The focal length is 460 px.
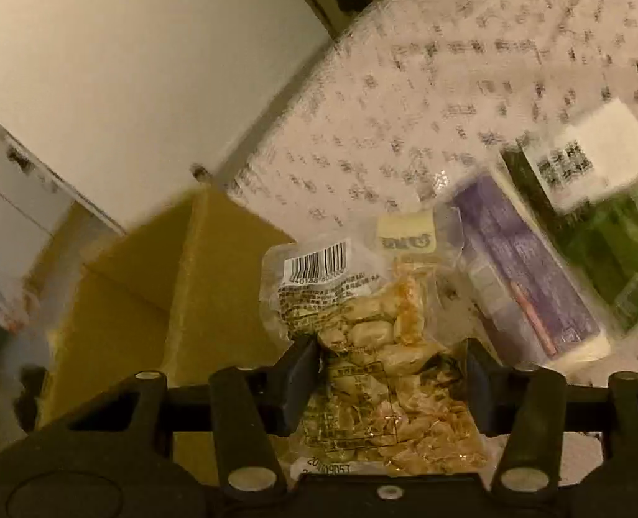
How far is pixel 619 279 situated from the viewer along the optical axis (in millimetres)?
159

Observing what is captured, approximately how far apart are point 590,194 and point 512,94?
0.343 feet

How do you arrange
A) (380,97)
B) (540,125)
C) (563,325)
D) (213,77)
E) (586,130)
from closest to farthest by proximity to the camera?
(563,325), (586,130), (540,125), (380,97), (213,77)

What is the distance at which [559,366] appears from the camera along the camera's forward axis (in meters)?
0.160

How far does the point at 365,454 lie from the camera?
0.119 metres

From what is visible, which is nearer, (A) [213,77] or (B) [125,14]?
(B) [125,14]

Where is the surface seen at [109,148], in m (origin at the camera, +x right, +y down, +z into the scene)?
(-0.581, -0.288, 1.153)

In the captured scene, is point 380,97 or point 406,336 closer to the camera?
point 406,336

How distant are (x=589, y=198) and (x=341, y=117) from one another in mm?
221

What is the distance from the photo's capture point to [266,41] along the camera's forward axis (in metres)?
1.332

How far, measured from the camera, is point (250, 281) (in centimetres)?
23.3

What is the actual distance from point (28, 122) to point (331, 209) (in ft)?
3.494

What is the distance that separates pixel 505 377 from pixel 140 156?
128.7cm

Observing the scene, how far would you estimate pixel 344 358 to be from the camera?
127 mm

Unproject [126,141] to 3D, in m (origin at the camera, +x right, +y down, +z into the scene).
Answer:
(-0.539, -0.310, 1.176)

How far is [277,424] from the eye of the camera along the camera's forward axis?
9.4cm

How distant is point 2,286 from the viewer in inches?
79.50

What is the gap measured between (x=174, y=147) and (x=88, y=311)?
1.059 m

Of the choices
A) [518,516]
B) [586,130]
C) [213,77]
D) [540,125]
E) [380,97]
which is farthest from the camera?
[213,77]

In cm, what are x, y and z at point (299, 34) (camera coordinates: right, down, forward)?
(-8.3, -72.6, 139.0)

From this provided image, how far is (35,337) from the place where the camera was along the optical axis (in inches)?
72.36

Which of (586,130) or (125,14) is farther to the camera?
(125,14)

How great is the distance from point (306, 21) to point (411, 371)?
4.926 ft
